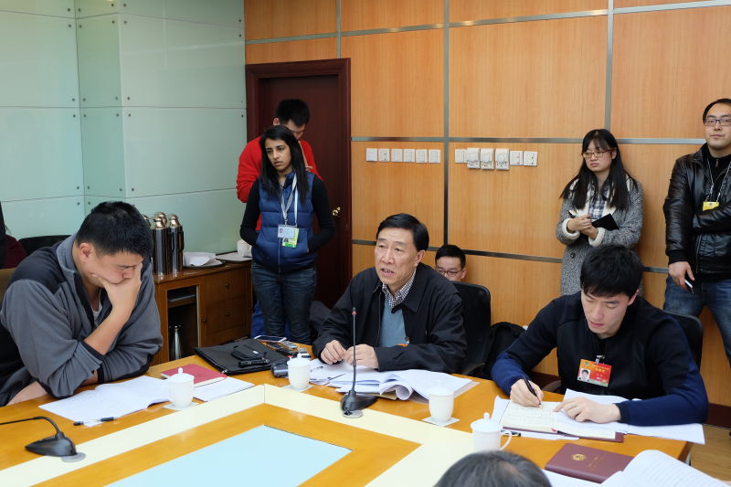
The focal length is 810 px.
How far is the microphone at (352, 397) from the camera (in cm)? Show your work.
Edge pixels: (355, 308), (342, 414)
True size across the view ≈ 35.9 cm
Apparent size = √((355 - 342)² + (414 - 308)²) = 107 px
Distance from the camera = focal length · true size / apparent size = 810 · 35.9 / 107 = 271.8 cm
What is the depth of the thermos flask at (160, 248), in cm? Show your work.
Edge pixels: (160, 212), (161, 275)
True size across the view ≈ 41.8 cm
Apparent size = √((161 - 160)² + (275 - 212)²) = 63 px
Distance from the camera = focal length · true size / apparent size = 810 · 41.8 / 63 = 537.4 cm
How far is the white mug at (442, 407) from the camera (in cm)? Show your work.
Edge pixels: (441, 386), (441, 424)
True size across the view ≈ 12.0 cm
Apparent size = 424 - 386 = 38 px
Distance from the camera = focal length · true size / apparent size = 810 · 12.0 / 38 = 255.8 cm
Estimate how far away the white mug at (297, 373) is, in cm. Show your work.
Edge pixels: (298, 355), (299, 390)
True size across the view ≈ 12.3 cm
Apparent size = √((299 - 298)² + (390 - 355)²) = 35 px
Distance from the camera = focal length · true size / apparent size = 810 · 12.3 / 35 = 284.7 cm
